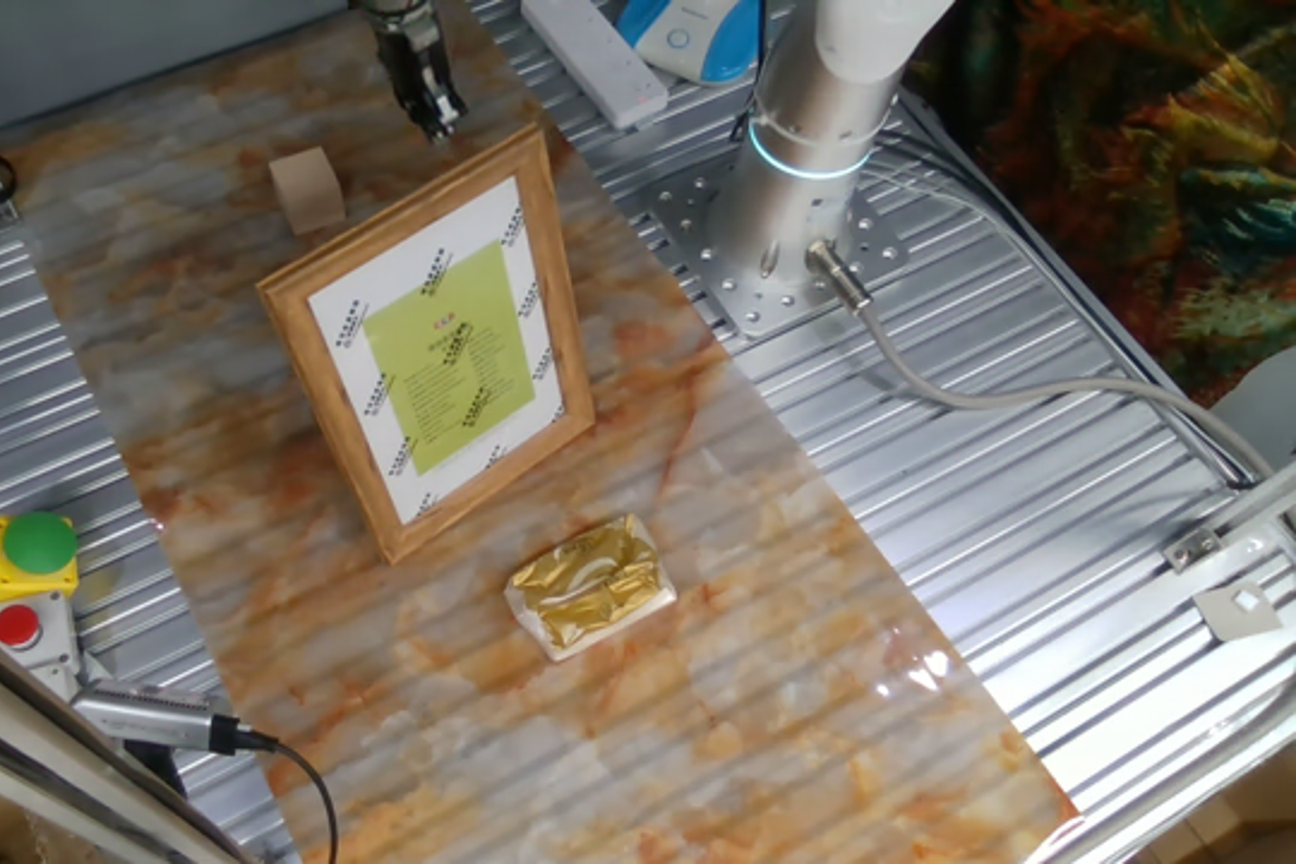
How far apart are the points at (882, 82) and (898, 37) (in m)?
0.06
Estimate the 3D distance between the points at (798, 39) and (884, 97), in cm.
10.4
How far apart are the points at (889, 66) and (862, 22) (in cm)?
7.2
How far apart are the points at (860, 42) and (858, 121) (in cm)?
10.4
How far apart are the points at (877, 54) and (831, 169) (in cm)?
14.6
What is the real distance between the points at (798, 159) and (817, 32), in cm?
15.2
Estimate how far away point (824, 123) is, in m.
1.02
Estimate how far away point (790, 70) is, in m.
0.99
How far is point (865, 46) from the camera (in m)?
0.93
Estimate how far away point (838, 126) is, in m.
1.02
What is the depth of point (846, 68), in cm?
95.6
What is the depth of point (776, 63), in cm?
101.1
